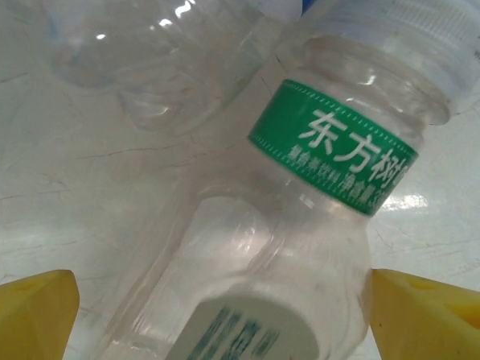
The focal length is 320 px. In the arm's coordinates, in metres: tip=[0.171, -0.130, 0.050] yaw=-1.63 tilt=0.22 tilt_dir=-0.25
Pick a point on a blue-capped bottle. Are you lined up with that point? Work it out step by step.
Blue-capped bottle: pixel (177, 42)
Where the gripper would land: (220, 287)
Error right in the image ≈ -0.013 m
Error up in the image ≈ 0.072 m
Image right, in the arm's axes = (cos(yaw), sin(yaw)) = (cos(-1.63), sin(-1.63)) = (-0.059, -0.998)
Image up, in the arm's axes = (-sin(yaw), cos(yaw)) = (0.998, -0.059)
Move = error right × image right + error up × image up = -0.013 × (-0.059, -0.998) + 0.072 × (0.998, -0.059) = (0.073, 0.009) m
Target = tip + move = (0.171, -0.130) + (0.073, 0.009) = (0.244, -0.121) m
Distance to move = √(0.073² + 0.009²) = 0.074 m
Lined up (within 0.02 m)? 0.074 ≥ 0.02, so no
